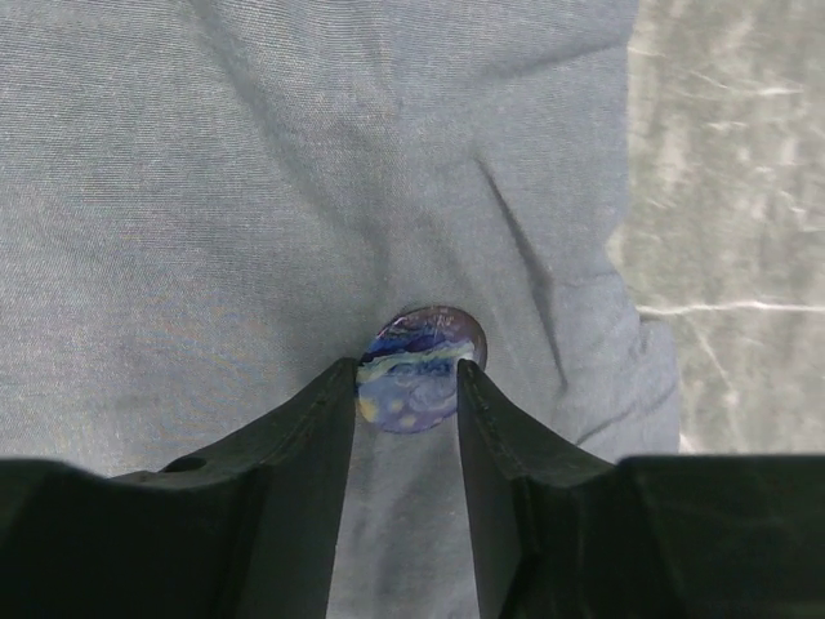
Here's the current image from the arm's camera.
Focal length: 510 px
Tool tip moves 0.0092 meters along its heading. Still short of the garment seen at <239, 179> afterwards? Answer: yes
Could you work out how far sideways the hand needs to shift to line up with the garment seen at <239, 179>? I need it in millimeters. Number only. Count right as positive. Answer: -39
